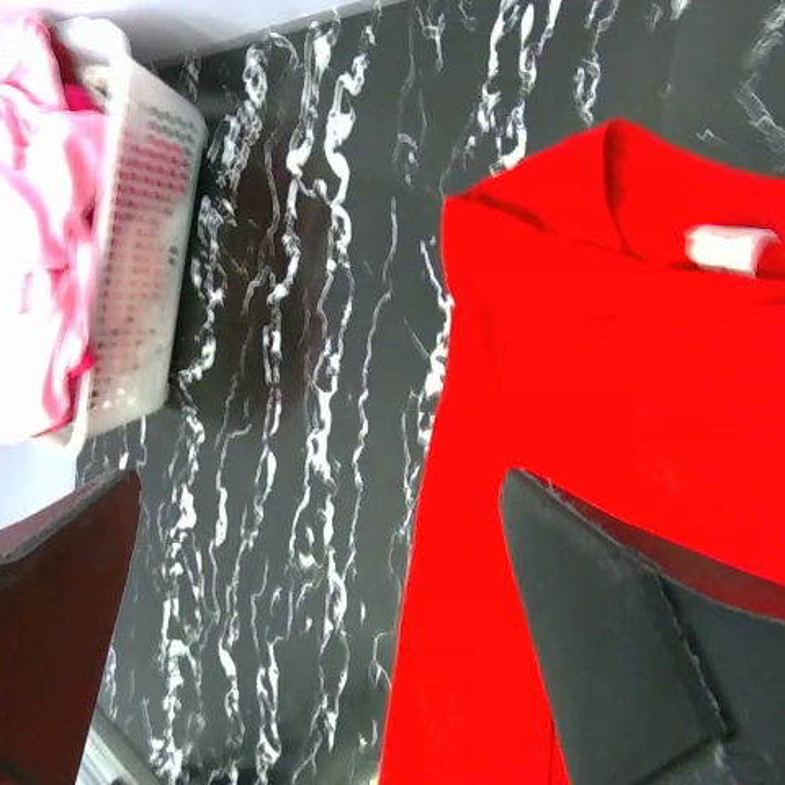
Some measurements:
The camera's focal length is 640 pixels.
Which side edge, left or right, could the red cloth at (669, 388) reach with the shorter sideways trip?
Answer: right
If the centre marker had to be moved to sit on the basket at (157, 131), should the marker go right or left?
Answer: left
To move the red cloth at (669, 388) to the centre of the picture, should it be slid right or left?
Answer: left
